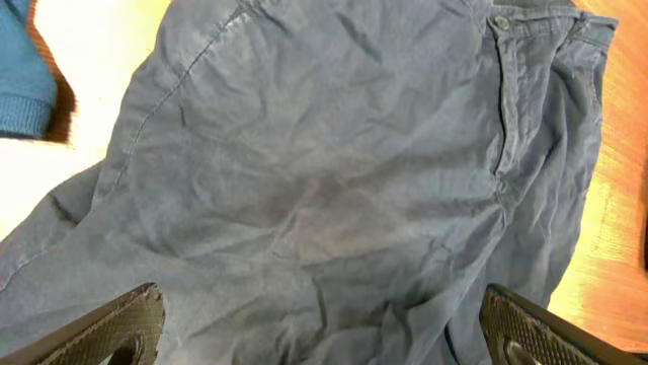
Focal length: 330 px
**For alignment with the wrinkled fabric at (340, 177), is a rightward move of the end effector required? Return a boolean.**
True

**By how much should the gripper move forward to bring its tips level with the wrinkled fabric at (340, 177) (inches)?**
6.7 inches or so.

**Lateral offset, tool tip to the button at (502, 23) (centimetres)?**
Approximately 18.3 centimetres to the right.

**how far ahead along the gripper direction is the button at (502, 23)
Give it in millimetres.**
302 millimetres.

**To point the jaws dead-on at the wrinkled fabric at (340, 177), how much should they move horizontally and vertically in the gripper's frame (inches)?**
It's 0.5 inches to the right and 1.6 inches down.

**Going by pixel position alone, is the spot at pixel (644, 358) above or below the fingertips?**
The spot at pixel (644, 358) appears below the fingertips in the photo.

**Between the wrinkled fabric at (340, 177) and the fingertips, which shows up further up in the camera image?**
The wrinkled fabric at (340, 177) is further up in the camera image.

